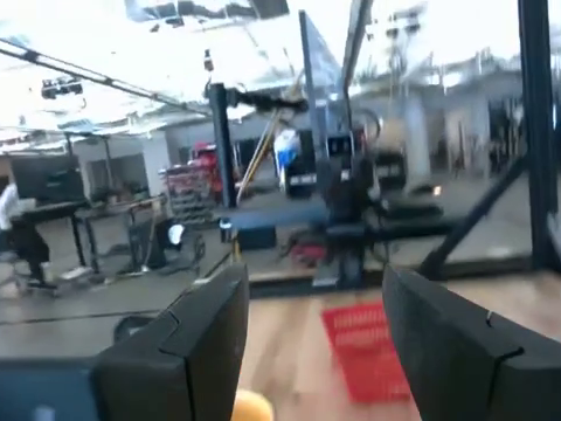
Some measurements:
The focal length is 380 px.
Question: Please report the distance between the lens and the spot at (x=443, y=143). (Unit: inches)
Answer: 105.1 in.

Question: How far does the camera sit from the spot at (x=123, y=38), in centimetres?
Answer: 339.4 cm.

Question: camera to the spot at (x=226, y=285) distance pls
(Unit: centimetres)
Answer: 8.9 cm.

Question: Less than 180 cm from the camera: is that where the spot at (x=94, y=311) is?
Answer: No.

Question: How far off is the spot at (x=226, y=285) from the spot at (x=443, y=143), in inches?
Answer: 113.2 in.

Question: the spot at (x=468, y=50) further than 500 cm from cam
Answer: No.

